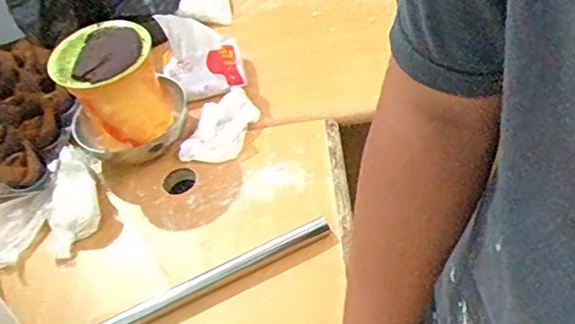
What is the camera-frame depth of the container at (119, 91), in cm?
80.3
